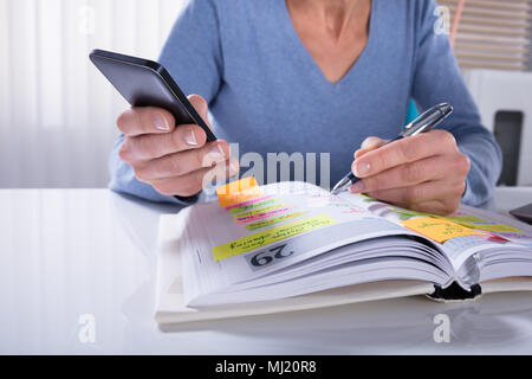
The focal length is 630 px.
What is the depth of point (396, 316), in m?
0.33
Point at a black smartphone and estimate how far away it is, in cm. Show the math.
Position in the image: (148, 87)
Edge pixels: (92, 51), (215, 136)
Apparent size = sqrt((215 - 92)^2 + (136 - 51)^2) = 150 px
Actual size ≈ 10.0 cm
Distance = focal length * actual size / apparent size = 630 * 10.0 / 150 = 42.0 cm
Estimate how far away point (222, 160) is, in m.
0.48
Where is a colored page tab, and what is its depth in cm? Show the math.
Position in the image: (271, 236)
Edge pixels: (213, 255), (332, 218)
Apparent size = sqrt((332 - 213)^2 + (255 - 218)^2) = 125 px
Actual size ≈ 7.5 cm
Distance = focal length * actual size / apparent size = 630 * 7.5 / 125 = 37.8 cm
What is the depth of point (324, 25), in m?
0.74
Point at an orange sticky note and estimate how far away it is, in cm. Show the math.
Position in the image: (439, 229)
Edge pixels: (401, 223), (484, 235)
Apparent size = sqrt((484 - 401)^2 + (235 - 223)^2) = 84 px
Actual size ≈ 5.4 cm
Distance = focal length * actual size / apparent size = 630 * 5.4 / 84 = 40.5 cm
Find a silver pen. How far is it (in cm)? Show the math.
Position in the image: (408, 132)
Edge pixels: (331, 192), (449, 104)
Apparent size = sqrt((449 - 331)^2 + (192 - 104)^2) = 147 px
Actual size ≈ 11.8 cm
Distance = focal length * actual size / apparent size = 630 * 11.8 / 147 = 50.6 cm
